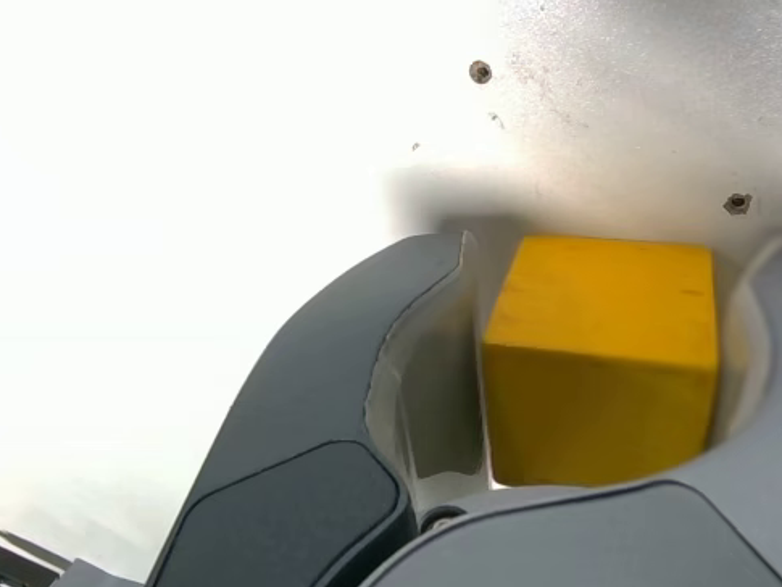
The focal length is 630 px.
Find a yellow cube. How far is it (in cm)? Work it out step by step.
Location: (602, 355)
Opposite edges: (484, 360), (718, 360)
Size in pixels = 718 − 484 = 234 px
Physical size ≈ 3.9 cm
Distance from the camera = focal length × physical size / size in pixels = 630 × 3.9 / 234 = 10.5 cm
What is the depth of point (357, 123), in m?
0.139
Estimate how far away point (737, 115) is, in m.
0.116
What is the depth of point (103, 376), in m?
0.224
